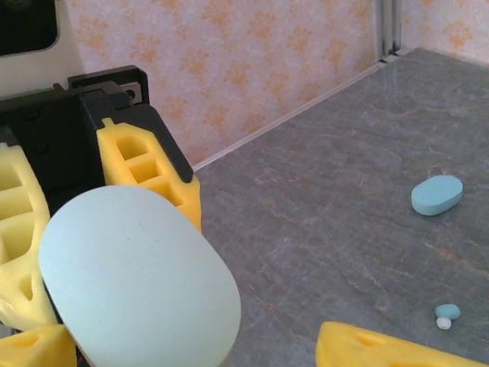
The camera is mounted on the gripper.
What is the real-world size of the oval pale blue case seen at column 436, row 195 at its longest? The longest measurement of the oval pale blue case seen at column 436, row 195 is around 0.063 meters.
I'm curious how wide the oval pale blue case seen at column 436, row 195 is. A grasp on the oval pale blue case seen at column 436, row 195 requires a jaw opening of about 0.044 meters.
